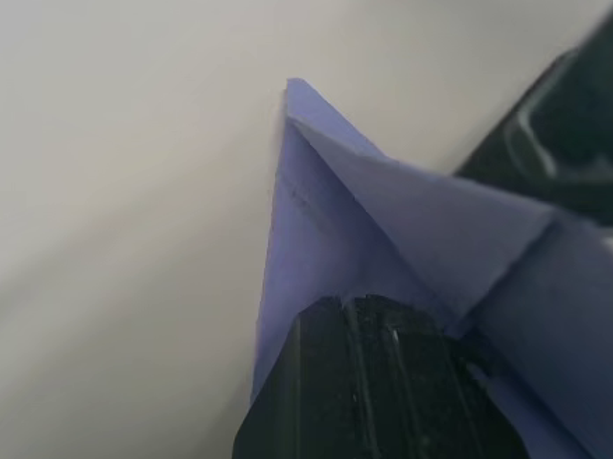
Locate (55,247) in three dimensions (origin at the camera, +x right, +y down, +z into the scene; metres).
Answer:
(-0.050, 0.004, 0.110)

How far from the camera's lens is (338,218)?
0.10 m

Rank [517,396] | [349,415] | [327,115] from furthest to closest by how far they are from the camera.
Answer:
[327,115], [517,396], [349,415]

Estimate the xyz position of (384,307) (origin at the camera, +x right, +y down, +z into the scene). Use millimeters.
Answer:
(11, 11, 76)

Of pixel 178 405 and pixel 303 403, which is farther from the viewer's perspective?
pixel 178 405

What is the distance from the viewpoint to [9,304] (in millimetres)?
103

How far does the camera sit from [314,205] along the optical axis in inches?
4.08

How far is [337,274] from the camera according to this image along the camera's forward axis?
0.319 feet

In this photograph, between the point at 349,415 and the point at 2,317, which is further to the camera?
the point at 2,317

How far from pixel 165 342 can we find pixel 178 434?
0.055 feet

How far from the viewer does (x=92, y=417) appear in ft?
0.30

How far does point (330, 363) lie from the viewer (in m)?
0.06

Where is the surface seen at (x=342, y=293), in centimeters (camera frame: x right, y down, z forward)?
(0.6, 1.1, 9.5)

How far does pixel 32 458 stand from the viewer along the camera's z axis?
8.9 cm

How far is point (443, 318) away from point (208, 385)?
42 mm

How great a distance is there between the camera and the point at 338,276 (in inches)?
3.81

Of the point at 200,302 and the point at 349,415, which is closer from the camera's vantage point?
the point at 349,415

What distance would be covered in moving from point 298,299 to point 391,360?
34mm

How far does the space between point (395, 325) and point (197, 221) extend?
0.05 metres

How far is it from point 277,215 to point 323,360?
46mm

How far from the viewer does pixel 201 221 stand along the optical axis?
0.11 meters

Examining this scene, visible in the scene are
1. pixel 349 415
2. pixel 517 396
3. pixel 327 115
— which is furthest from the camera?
pixel 327 115
